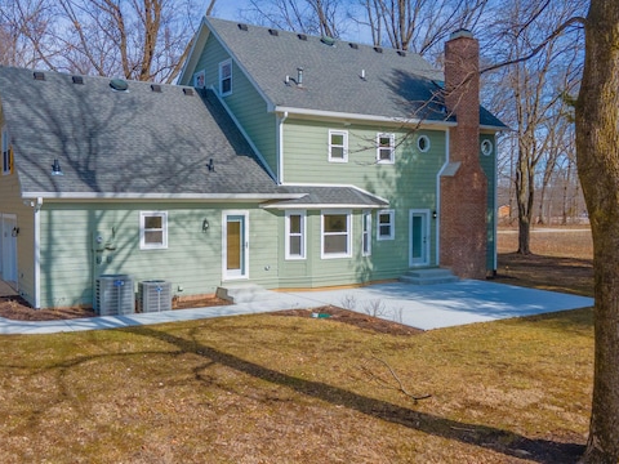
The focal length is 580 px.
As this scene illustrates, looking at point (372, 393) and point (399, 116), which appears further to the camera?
point (399, 116)

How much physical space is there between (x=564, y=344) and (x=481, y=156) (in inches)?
429

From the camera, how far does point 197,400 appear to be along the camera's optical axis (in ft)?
23.1

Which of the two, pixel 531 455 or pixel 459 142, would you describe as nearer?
pixel 531 455

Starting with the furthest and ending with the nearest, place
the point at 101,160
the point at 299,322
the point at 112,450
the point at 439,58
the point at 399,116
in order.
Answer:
the point at 439,58 > the point at 399,116 > the point at 101,160 > the point at 299,322 > the point at 112,450

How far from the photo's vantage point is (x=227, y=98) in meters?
18.4

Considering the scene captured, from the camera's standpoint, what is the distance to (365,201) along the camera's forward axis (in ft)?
54.8

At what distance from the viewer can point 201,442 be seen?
5.79 metres

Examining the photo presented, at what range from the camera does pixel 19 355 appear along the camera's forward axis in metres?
8.74

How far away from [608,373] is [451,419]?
1882mm

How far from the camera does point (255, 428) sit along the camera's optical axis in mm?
6201

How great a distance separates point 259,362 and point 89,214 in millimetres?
6411

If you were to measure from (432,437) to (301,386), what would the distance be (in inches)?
81.7

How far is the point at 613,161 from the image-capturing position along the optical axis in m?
5.38

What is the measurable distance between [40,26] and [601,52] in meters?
29.5

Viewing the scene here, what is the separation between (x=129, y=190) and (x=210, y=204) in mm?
2242

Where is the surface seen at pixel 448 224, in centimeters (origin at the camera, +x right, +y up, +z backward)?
(438, 23, -1876)

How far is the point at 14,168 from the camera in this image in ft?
45.3

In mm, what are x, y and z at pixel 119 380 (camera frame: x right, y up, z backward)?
(-2532, -1982, -7637)

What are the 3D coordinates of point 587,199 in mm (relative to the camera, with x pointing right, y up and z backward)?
(2595, 308, -5604)

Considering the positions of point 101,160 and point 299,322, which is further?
point 101,160

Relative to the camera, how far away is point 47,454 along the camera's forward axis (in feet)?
17.6

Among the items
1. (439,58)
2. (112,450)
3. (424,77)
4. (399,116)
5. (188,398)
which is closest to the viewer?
(112,450)
